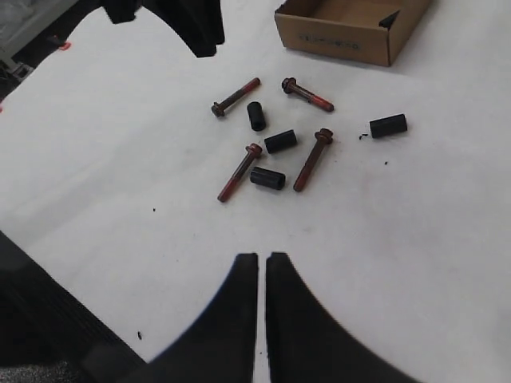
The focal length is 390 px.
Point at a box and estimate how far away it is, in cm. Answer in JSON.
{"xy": [366, 31], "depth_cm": 43.0}
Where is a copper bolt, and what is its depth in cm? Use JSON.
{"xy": [290, 87], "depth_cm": 47.1}
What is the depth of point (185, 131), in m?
0.506
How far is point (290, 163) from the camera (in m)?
0.424
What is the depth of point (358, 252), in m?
0.346
